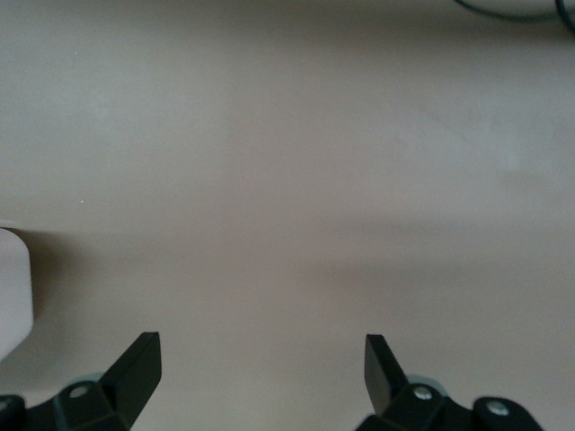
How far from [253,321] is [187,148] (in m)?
0.31

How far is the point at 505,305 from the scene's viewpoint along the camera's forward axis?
62.8 cm

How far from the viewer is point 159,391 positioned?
60.7 centimetres

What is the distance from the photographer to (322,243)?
58.3 centimetres

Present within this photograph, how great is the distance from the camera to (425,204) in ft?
1.92

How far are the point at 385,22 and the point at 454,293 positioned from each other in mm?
466

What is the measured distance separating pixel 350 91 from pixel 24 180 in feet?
1.72

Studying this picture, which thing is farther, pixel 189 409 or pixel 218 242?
pixel 189 409

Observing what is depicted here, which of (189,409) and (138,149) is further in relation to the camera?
(189,409)

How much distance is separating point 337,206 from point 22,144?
1.623 ft

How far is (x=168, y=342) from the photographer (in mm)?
593

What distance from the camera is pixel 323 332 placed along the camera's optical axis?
24.05 inches

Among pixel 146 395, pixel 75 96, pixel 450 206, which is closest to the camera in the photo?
pixel 146 395

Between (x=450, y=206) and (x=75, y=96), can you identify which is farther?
(x=450, y=206)

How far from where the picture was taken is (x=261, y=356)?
0.61 m

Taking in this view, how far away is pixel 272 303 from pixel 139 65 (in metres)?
0.43

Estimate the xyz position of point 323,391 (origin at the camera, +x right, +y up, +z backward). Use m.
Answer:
(0.062, -0.318, -0.630)

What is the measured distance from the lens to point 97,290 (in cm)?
56.9

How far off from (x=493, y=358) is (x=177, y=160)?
0.67 meters

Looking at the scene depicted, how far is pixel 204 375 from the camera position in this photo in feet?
2.00

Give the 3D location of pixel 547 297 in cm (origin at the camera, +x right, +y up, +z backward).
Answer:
(47.3, -14.8, -63.2)

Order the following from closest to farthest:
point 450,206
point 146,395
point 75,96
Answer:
point 146,395 → point 75,96 → point 450,206

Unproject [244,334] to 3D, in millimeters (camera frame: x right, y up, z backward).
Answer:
(-78, -203, -600)
